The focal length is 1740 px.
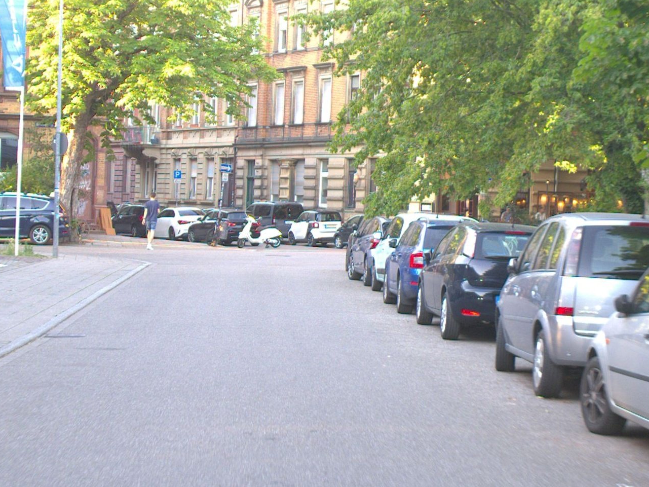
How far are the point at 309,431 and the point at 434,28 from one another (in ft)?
73.6

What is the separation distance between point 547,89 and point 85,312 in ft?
43.8

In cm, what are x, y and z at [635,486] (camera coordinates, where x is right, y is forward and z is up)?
(179, 1003, -139)

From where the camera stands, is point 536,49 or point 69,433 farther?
point 536,49

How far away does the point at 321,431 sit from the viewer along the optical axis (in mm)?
11890

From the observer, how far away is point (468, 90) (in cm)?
3462

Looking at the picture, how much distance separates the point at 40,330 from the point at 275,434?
1006cm

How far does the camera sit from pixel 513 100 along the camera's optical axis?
3157 cm

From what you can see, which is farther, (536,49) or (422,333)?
(536,49)

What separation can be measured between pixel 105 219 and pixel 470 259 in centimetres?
3965

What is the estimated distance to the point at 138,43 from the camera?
189ft

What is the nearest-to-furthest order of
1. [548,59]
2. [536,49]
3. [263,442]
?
[263,442], [548,59], [536,49]

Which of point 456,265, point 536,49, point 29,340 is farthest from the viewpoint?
point 536,49

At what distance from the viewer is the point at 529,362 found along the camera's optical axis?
17.4 m

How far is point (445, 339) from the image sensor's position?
21.9 metres

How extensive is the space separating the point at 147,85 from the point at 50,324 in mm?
35206

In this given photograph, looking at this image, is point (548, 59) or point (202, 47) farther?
point (202, 47)

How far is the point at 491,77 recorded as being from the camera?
3249 centimetres

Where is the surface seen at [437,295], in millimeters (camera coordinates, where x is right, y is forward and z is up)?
(1587, 24517, -731)

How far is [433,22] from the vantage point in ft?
105

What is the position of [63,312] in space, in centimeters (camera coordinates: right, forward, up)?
(-364, 2410, -96)

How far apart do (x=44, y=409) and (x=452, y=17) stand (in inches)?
854

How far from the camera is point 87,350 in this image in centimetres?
1843
